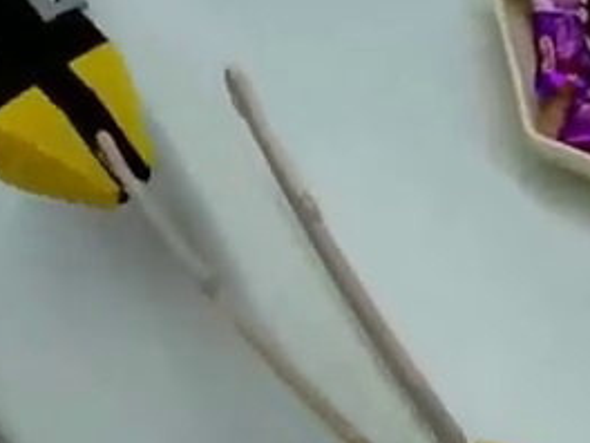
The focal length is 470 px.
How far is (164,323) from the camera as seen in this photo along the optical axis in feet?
0.661

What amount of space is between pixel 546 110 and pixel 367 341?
11.5 centimetres

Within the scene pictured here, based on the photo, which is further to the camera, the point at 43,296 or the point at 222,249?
the point at 43,296

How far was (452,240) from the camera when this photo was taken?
0.569 feet

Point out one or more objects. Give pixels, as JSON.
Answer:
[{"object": "cream hexagonal tray", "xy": [530, 101]}]

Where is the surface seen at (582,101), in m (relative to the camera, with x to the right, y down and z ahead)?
(0.109, -0.048, 0.156)

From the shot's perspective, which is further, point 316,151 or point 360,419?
point 316,151

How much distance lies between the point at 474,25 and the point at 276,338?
182 mm

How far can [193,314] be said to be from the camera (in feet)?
0.650

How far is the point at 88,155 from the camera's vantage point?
134 mm

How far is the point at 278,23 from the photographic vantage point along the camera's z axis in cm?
26.6

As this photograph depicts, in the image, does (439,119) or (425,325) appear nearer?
(425,325)

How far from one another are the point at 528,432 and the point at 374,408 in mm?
55

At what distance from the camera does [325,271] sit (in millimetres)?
186

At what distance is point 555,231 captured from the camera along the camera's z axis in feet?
0.527

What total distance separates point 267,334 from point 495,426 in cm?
9.2

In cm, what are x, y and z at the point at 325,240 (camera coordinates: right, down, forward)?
(1.2, 0.8, 19.2)

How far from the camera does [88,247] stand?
0.780 ft
